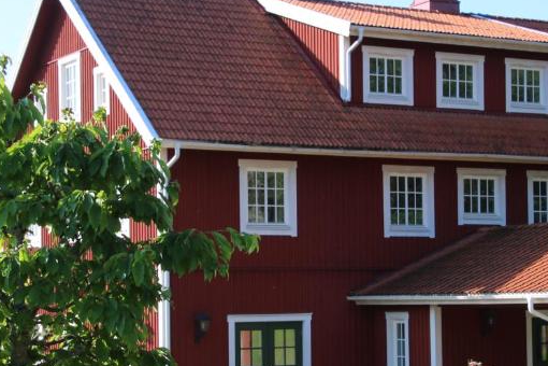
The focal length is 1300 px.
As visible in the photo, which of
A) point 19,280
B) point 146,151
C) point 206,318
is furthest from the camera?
point 206,318

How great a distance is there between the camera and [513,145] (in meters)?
25.5

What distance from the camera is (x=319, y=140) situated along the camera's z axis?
2325cm

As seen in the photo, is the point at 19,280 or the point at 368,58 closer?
the point at 19,280

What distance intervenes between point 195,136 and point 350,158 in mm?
3466

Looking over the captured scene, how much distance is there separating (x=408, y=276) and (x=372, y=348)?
5.08ft

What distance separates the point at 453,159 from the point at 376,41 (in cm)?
272

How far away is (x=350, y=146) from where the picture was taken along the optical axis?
2346cm

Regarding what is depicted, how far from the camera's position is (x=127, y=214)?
11935 mm

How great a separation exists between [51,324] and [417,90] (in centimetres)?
1499

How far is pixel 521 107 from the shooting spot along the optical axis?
26.8 meters

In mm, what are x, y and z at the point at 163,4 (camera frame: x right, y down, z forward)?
(-2155, -3484, 25879)

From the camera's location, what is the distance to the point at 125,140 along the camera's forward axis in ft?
39.6

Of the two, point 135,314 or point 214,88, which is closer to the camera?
point 135,314

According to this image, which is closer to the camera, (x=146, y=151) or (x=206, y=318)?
(x=146, y=151)

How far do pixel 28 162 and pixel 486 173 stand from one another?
15.4 metres

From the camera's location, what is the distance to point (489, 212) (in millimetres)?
25839

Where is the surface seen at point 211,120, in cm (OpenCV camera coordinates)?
(-108, -108, 2267)

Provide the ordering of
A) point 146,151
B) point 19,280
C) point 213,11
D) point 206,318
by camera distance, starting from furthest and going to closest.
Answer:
point 213,11 → point 206,318 → point 146,151 → point 19,280

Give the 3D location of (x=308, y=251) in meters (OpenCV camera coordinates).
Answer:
(0.64, 1.24, 23.62)

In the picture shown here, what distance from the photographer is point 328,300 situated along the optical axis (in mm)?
23755

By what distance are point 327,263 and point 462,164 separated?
142 inches

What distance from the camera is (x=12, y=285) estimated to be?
11.2 m
